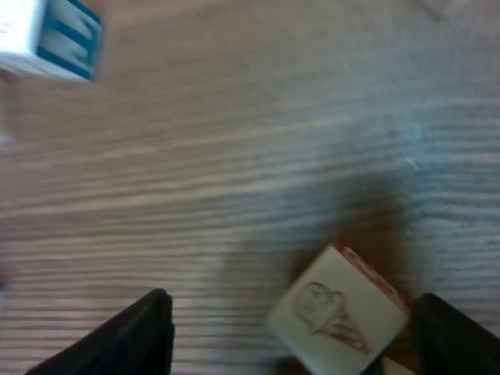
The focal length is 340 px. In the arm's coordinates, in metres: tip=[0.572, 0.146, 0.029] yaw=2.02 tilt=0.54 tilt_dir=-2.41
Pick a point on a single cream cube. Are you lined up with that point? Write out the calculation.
Single cream cube: pixel (334, 311)
Where the gripper would land: (300, 310)
Gap right in the picture ~ 0.010 m
Gap up in the picture ~ 0.000 m
Picture right, in the arm's axes = (cos(yaw), sin(yaw)) = (cos(2.02), sin(2.02)) = (-0.434, 0.901)
Picture up, in the arm's axes = (-sin(yaw), cos(yaw)) = (-0.901, -0.434)
Move = gap right * picture right + gap up * picture up = 0.010 * (-0.434, 0.901) + 0.000 * (-0.901, -0.434) = (-0.004, 0.009) m
Target = tip + move = (0.572, 0.146) + (-0.004, 0.009) = (0.568, 0.155) m
Length of the move = sqrt((-0.004)**2 + 0.009**2) = 0.010 m
Lined up (within 0.02 m)? 0.010 < 0.02, so yes
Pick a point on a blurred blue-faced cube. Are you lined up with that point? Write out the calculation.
Blurred blue-faced cube: pixel (51, 38)
Where the gripper would land: (300, 310)
Gap right in the picture ~ -0.105 m
Gap up in the picture ~ 0.097 m
Picture right, in the arm's axes = (cos(yaw), sin(yaw)) = (cos(2.02), sin(2.02)) = (-0.434, 0.901)
Picture up, in the arm's axes = (-sin(yaw), cos(yaw)) = (-0.901, -0.434)
Move = gap right * picture right + gap up * picture up = -0.105 * (-0.434, 0.901) + 0.097 * (-0.901, -0.434) = (-0.042, -0.137) m
Target = tip + move = (0.572, 0.146) + (-0.042, -0.137) = (0.530, 0.009) m
Length of the move = sqrt((-0.042)**2 + (-0.137)**2) = 0.143 m
Lined up (within 0.02 m)? 0.143 >= 0.02, so no
